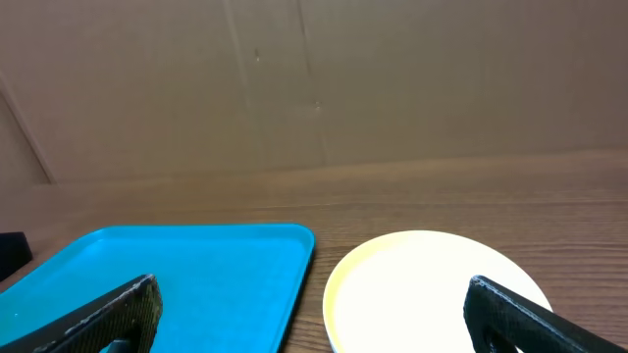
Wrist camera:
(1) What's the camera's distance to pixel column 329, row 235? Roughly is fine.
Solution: about 44 cm
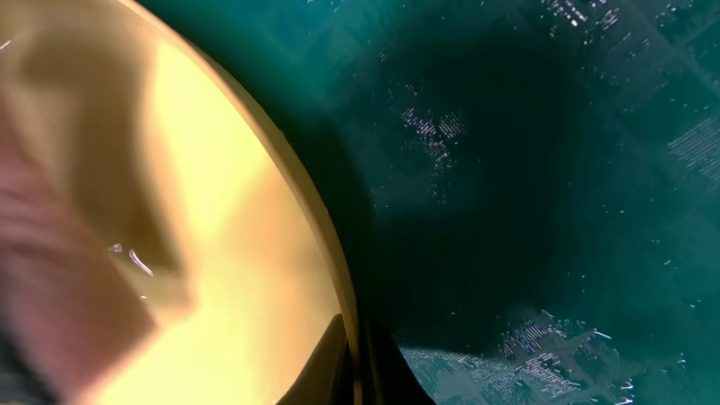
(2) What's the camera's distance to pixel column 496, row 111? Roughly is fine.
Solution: about 7 cm
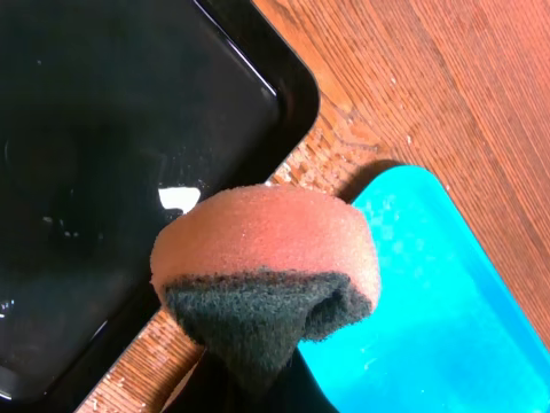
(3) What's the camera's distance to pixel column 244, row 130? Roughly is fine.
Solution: about 24 cm
